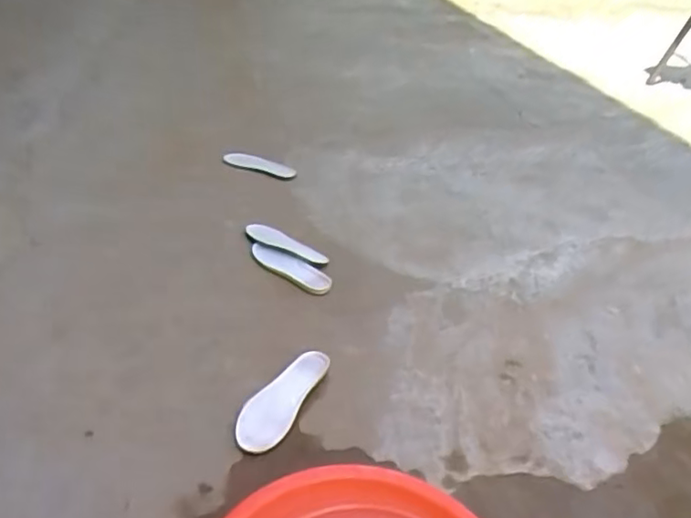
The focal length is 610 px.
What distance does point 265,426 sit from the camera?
940 mm

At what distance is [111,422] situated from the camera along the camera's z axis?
3.124 feet

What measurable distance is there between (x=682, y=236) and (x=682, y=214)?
113mm

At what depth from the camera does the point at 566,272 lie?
1.396 m

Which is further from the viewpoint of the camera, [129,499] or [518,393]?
[518,393]

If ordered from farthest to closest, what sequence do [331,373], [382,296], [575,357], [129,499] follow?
1. [382,296]
2. [575,357]
3. [331,373]
4. [129,499]

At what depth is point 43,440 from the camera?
3.039 feet

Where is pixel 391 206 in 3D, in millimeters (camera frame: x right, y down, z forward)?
(116, -134, 1548)

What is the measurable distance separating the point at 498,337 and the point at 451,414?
227 mm

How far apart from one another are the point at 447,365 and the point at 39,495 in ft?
2.211

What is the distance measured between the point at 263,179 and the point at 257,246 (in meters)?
0.430

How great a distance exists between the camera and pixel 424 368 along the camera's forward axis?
108.3 cm

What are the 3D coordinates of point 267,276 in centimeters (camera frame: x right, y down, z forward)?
(-16.7, 3.8, 130.7)

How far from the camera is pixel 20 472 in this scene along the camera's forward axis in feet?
2.889

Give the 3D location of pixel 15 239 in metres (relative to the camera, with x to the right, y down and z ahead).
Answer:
(-0.755, -0.045, 1.390)

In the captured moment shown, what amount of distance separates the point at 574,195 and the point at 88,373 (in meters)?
1.282

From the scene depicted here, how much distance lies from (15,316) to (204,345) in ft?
1.197

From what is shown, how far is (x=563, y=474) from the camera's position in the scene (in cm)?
92.0

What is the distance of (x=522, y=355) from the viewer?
1134 mm

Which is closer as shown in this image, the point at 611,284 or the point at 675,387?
the point at 675,387

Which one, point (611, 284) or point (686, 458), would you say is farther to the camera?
point (611, 284)

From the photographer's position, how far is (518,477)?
2.976 feet

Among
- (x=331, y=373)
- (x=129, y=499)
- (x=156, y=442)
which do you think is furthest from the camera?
(x=331, y=373)
